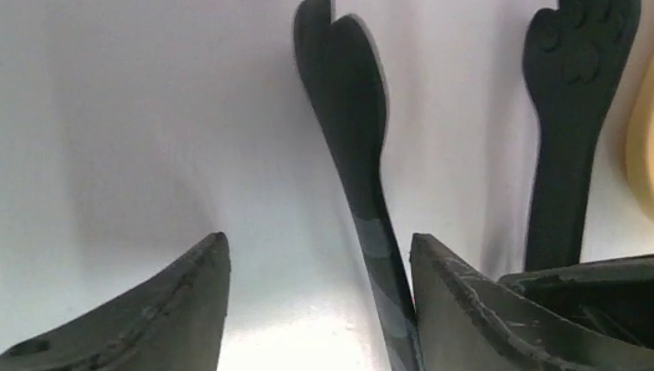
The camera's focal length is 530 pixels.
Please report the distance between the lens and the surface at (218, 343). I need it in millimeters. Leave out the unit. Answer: 143
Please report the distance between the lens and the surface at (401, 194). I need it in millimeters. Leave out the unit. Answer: 170
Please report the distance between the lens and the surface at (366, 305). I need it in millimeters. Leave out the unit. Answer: 169
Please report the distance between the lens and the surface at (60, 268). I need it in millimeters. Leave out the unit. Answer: 141
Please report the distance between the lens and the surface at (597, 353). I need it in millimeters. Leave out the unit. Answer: 68
